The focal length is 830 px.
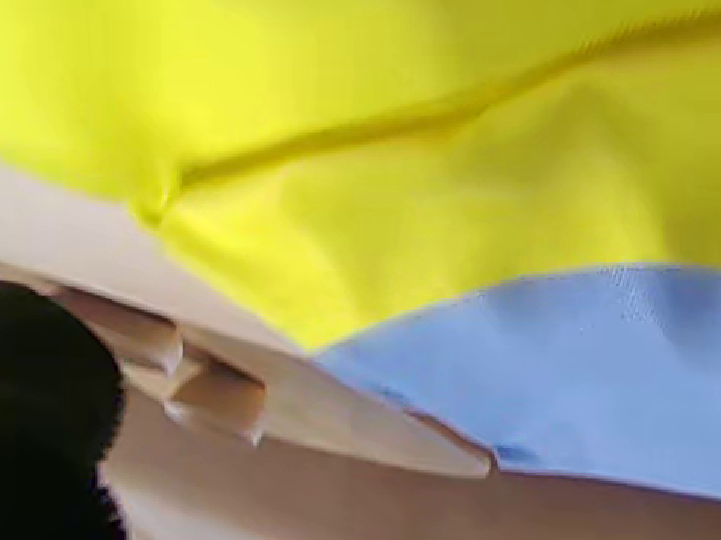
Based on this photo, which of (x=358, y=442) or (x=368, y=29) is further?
(x=358, y=442)

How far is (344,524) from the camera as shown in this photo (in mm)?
633

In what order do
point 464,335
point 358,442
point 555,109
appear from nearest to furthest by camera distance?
point 555,109 → point 464,335 → point 358,442

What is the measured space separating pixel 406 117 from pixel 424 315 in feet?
0.225

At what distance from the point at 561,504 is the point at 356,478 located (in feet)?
0.594

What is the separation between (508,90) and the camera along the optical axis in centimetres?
15.0

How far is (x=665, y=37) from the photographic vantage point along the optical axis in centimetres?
12.3

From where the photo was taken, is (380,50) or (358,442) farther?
(358,442)

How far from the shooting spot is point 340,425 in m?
0.686

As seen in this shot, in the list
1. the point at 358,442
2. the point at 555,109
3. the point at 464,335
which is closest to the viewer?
the point at 555,109

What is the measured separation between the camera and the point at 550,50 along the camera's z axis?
0.455ft

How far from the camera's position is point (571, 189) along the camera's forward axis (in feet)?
0.520

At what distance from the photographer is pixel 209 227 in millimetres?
225

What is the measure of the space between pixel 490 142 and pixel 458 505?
469 mm

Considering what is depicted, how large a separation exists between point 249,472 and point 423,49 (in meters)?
0.626

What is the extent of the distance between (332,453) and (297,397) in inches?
2.58

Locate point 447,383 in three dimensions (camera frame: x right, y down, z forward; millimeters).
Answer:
(27, 35, 253)

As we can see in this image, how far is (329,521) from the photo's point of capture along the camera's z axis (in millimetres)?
643

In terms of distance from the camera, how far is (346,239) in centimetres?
20.3

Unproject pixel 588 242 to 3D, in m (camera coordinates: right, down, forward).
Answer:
(0.048, -0.006, 0.171)

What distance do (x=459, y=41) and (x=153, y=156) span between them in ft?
0.328

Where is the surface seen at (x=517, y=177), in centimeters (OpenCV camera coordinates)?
(3.1, -1.8, 16.2)
